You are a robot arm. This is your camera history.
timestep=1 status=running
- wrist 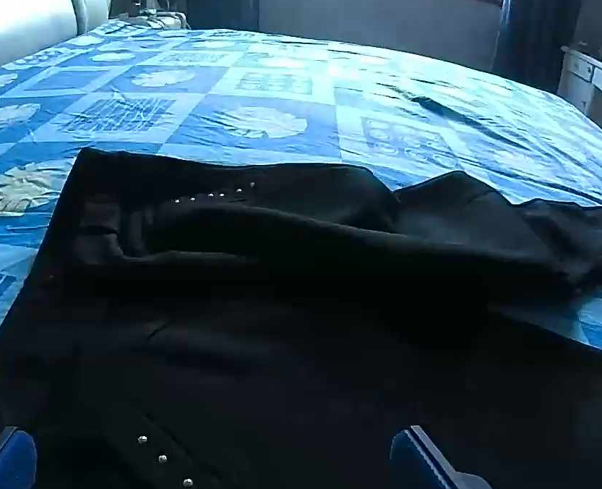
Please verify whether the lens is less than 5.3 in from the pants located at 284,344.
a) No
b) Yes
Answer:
a
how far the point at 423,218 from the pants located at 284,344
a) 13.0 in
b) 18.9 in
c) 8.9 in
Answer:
c
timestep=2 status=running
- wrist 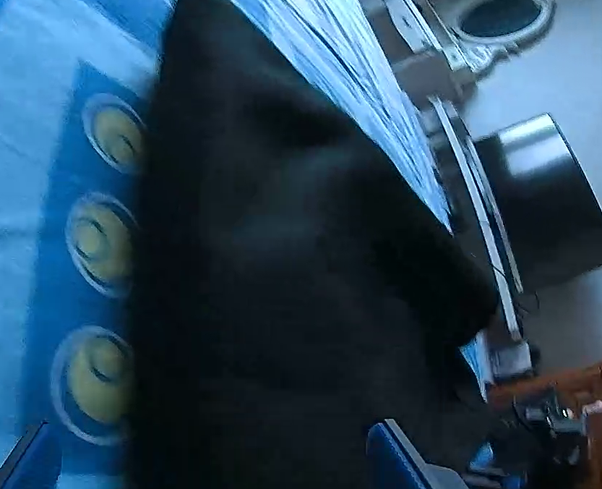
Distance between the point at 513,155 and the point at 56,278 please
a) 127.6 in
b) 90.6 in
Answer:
b
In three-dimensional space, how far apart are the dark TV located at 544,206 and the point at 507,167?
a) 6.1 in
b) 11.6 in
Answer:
b
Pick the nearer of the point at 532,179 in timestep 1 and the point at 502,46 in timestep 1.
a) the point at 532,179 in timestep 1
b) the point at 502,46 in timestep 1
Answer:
a
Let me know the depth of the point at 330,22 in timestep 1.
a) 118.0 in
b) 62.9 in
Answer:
a
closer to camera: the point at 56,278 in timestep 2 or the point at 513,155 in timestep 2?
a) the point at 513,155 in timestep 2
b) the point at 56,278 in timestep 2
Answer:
b
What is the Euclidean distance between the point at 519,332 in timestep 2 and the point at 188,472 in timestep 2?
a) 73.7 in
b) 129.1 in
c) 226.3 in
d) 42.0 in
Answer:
a
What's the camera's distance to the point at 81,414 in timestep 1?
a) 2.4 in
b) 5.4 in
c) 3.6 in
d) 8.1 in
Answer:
d
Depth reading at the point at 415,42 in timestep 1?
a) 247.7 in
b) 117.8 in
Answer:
b
